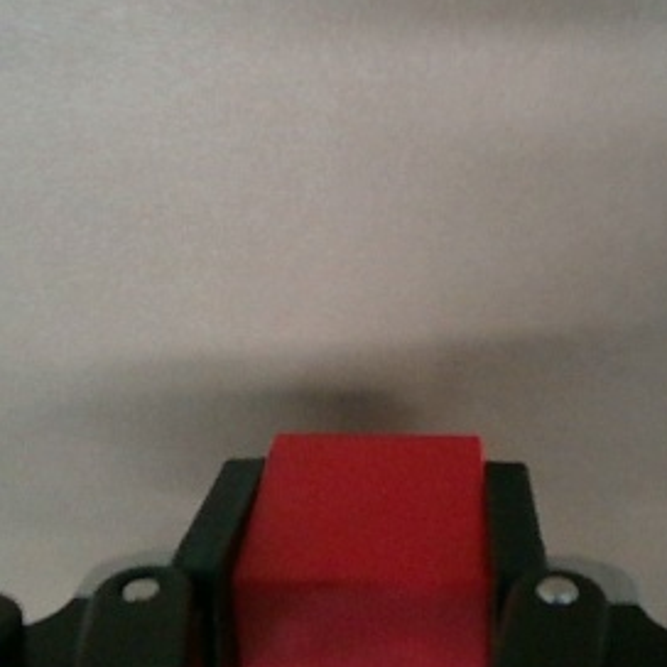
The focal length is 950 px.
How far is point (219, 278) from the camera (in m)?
0.158
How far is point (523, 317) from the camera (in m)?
0.161
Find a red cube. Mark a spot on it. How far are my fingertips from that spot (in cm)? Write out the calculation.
Where the fingertips would meet: at (374, 556), depth ≈ 16.4 cm
Red cube: at (364, 577), depth ≈ 12.6 cm
Ahead = object depth - fingertip depth = 12.6 - 16.4 = -3.8 cm
Right of the fingertips ≈ 0.1 cm
Down from the fingertips ≈ -1.1 cm
Distance = sqrt(ahead^2 + right^2 + down^2) = sqrt((-3.8)^2 + 0.1^2 + (-1.1)^2) = 4.0 cm
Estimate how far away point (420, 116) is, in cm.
14.9
